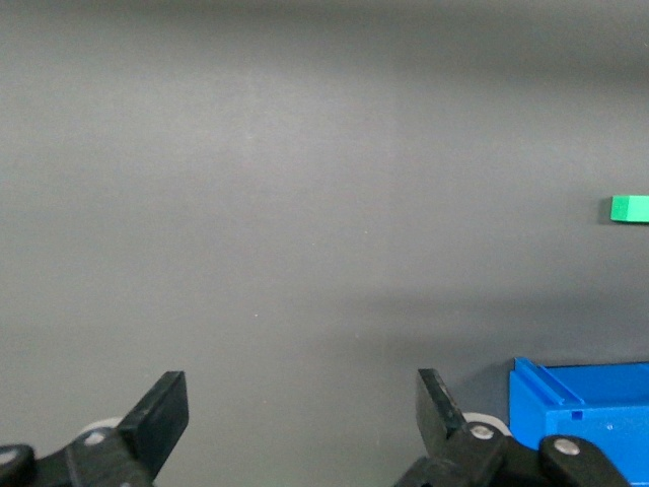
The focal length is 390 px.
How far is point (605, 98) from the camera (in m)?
0.549
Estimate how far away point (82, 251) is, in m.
0.601
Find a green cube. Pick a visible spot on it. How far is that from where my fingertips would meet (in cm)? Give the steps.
Where the fingertips would meet: at (303, 396), depth ≈ 16.4 cm
Green cube: at (630, 208), depth ≈ 54.0 cm
Forward = object depth - fingertip depth = 54.0 - 16.4 = 37.6 cm
Right of the fingertips ≈ 43.0 cm
Down from the fingertips ≈ -11.7 cm
Total distance = √(forward² + right² + down²) = √(37.6² + 43.0² + (-11.7)²) = 58.3 cm
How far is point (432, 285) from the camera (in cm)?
59.5
